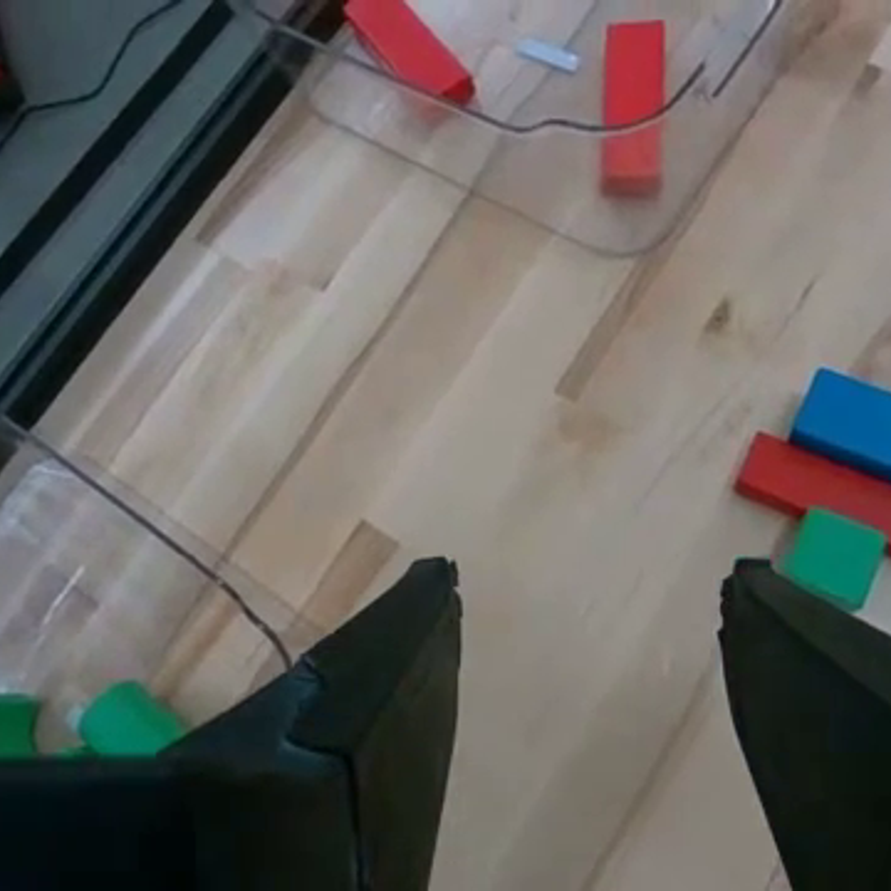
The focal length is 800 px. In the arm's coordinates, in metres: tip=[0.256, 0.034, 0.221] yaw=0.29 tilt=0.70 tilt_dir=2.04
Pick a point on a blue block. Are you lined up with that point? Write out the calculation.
Blue block: pixel (862, 424)
Going straight down, the gripper lands at: (631, 688)
Gap right in the image ≈ 0.093 m
Gap up in the image ≈ 0.096 m
Image right, in the arm's axes = (cos(yaw), sin(yaw)) = (cos(0.29), sin(0.29)) = (0.958, 0.286)
Image up, in the arm's axes = (-sin(yaw), cos(yaw)) = (-0.286, 0.958)
Move = gap right × image right + gap up × image up = 0.093 × (0.958, 0.286) + 0.096 × (-0.286, 0.958) = (0.062, 0.119) m
Target = tip + move = (0.256, 0.034) + (0.062, 0.119) = (0.318, 0.153) m
Distance to move = √(0.062² + 0.119²) = 0.134 m
Lined up (within 0.02 m)? 0.134 ≥ 0.02, so no
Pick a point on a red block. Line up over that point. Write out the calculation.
Red block: pixel (790, 478)
Going straight down, the gripper lands at: (631, 688)
Gap right in the image ≈ 0.066 m
Gap up in the image ≈ 0.079 m
Image right, in the arm's axes = (cos(yaw), sin(yaw)) = (cos(0.29), sin(0.29)) = (0.958, 0.286)
Image up, in the arm's axes = (-sin(yaw), cos(yaw)) = (-0.286, 0.958)
Move = gap right × image right + gap up × image up = 0.066 × (0.958, 0.286) + 0.079 × (-0.286, 0.958) = (0.041, 0.095) m
Target = tip + move = (0.256, 0.034) + (0.041, 0.095) = (0.297, 0.129) m
Distance to move = √(0.041² + 0.095²) = 0.103 m
Lined up before moving (within 0.02 m)? 0.103 ≥ 0.02, so no
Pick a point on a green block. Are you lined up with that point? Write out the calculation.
Green block: pixel (840, 548)
Going straight down, the gripper lands at: (631, 688)
Gap right in the image ≈ 0.079 m
Gap up in the image ≈ 0.048 m
Image right, in the arm's axes = (cos(yaw), sin(yaw)) = (cos(0.29), sin(0.29)) = (0.958, 0.286)
Image up, in the arm's axes = (-sin(yaw), cos(yaw)) = (-0.286, 0.958)
Move = gap right × image right + gap up × image up = 0.079 × (0.958, 0.286) + 0.048 × (-0.286, 0.958) = (0.062, 0.069) m
Target = tip + move = (0.256, 0.034) + (0.062, 0.069) = (0.318, 0.103) m
Distance to move = √(0.062² + 0.069²) = 0.093 m
Lined up (within 0.02 m)? 0.093 ≥ 0.02, so no
